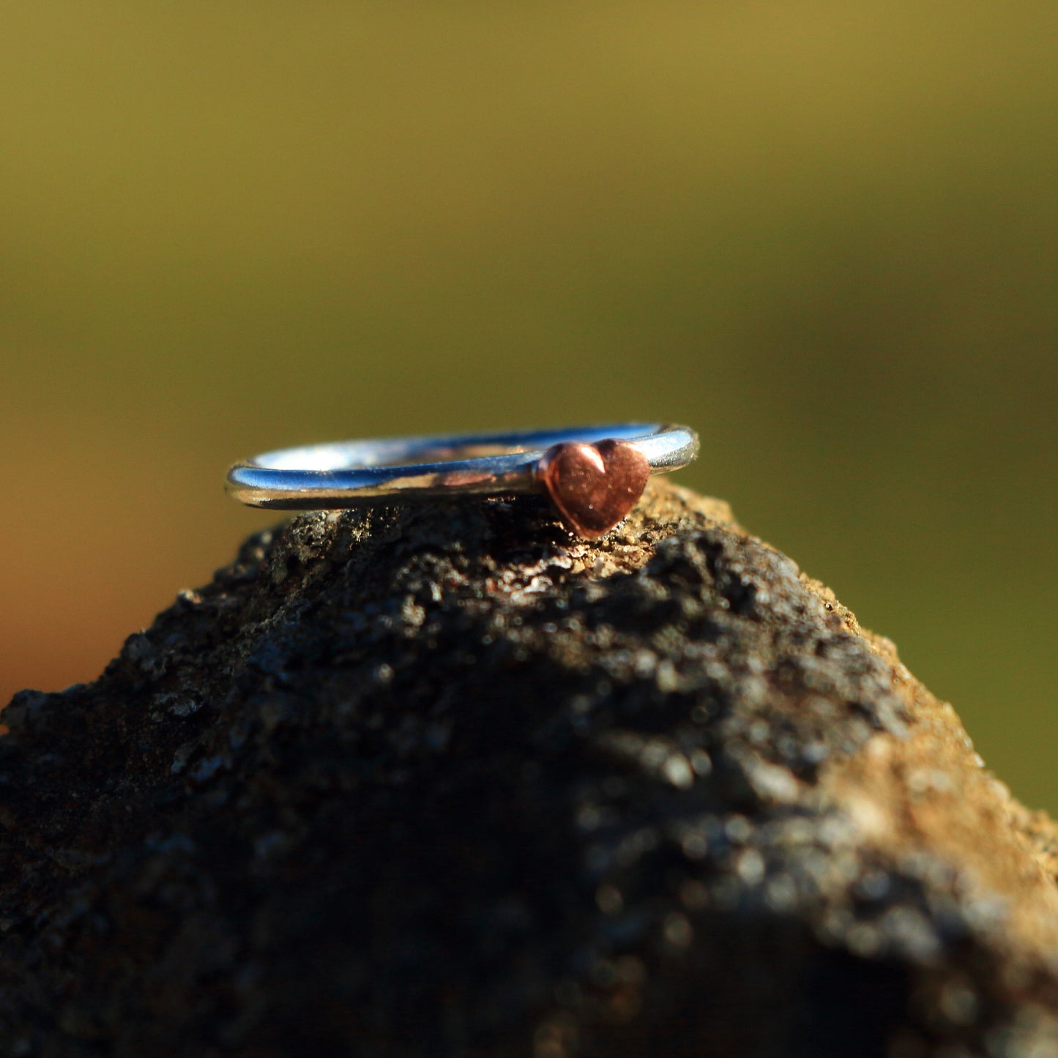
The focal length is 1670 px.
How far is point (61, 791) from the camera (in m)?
0.068
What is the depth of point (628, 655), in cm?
5.9
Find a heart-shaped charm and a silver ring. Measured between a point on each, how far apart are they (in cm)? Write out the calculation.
Heart-shaped charm: pixel (594, 482), depth ≈ 6.9 cm
Silver ring: pixel (472, 471), depth ≈ 6.9 cm
Gap across the image ≈ 0.5 cm
Depth gap = 6.9 − 6.9 = 0.0 cm
Distance = √(gap across the image² + depth gap²) = √(0.5² + 0.0²) = 0.5 cm
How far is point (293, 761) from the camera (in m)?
0.060
